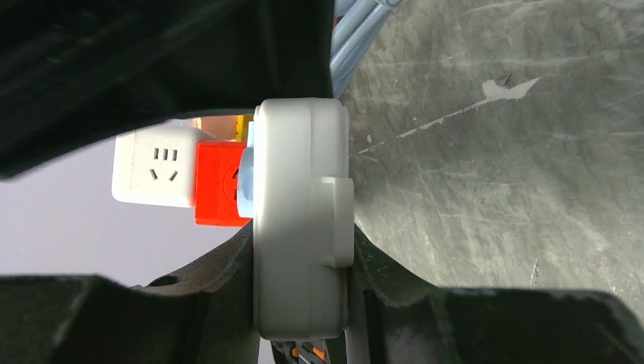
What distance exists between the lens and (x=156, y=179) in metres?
0.219

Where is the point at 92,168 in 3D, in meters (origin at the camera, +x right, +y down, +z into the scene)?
(-0.406, -0.027, 0.575)

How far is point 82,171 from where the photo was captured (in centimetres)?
56.7

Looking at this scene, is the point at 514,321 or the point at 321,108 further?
the point at 321,108

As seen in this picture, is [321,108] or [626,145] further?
[626,145]

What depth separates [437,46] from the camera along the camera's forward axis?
0.221 m

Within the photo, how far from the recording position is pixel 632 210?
0.466ft

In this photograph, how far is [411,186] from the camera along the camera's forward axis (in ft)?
0.863

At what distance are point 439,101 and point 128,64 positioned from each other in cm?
20.0

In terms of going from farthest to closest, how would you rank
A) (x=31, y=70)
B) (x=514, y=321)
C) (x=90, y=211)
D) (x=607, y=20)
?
(x=90, y=211) → (x=607, y=20) → (x=31, y=70) → (x=514, y=321)

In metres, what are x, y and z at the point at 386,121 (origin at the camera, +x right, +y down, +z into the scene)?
(0.055, -0.053, 0.279)

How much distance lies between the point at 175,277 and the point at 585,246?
0.184 meters

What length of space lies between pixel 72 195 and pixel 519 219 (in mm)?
654

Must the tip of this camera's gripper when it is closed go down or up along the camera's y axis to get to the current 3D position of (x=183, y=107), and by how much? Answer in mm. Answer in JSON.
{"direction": "up", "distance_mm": 41}

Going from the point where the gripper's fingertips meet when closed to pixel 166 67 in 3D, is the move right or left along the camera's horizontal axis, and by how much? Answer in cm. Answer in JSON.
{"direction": "left", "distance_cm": 3.6}

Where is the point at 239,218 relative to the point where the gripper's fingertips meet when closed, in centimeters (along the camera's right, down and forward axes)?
(-4.9, 0.6, 7.2)

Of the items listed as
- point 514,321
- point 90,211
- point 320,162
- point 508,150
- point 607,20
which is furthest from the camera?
point 90,211

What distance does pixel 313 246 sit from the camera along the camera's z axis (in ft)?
0.352

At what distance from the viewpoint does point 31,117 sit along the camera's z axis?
6.8 cm

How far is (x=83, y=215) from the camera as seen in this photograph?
0.559 metres

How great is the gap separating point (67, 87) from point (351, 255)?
8.2cm

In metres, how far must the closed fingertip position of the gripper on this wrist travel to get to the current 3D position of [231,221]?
0.090

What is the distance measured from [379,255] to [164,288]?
5.8 centimetres

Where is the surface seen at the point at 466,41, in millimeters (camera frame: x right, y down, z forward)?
(90, -89, 202)

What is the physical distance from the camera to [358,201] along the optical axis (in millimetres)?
333

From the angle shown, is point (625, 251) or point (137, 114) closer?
point (137, 114)

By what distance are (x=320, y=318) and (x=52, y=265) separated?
615 mm
